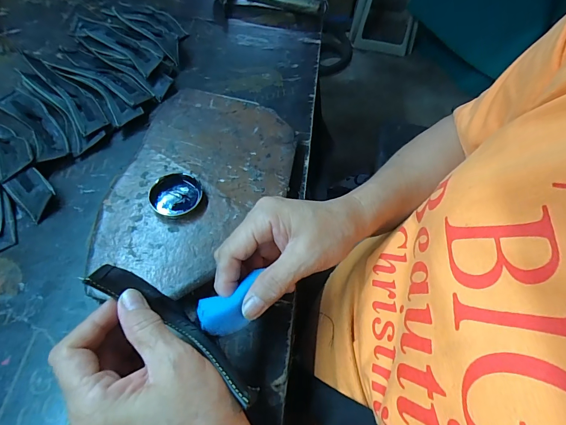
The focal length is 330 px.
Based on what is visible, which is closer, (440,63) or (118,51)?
(118,51)

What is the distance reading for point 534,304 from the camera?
0.507 feet

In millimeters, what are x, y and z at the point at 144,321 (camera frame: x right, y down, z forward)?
(-85, 67, 203)

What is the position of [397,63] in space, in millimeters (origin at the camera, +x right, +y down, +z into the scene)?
(565, -737, 1619)

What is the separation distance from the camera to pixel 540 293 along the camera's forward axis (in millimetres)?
154

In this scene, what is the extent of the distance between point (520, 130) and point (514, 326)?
117 millimetres

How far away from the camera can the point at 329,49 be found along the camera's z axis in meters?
1.672

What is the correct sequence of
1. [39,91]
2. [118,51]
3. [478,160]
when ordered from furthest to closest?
[118,51] → [39,91] → [478,160]

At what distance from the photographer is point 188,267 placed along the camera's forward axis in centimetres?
29.5

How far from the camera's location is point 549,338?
0.144 metres

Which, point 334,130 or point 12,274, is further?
point 334,130

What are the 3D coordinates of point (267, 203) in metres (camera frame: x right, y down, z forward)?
(-0.012, -0.006, 0.242)

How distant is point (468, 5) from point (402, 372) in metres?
1.698

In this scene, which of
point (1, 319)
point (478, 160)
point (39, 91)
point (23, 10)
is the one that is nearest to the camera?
point (478, 160)

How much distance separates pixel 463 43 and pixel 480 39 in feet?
0.237

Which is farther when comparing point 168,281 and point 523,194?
point 168,281

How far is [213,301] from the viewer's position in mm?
232

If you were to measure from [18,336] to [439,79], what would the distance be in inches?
68.09

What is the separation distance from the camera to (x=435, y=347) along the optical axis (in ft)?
0.604

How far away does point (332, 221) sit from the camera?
0.241m

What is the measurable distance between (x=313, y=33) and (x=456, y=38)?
1292 mm

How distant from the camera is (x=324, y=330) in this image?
320 mm

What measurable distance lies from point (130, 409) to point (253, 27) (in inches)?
21.42
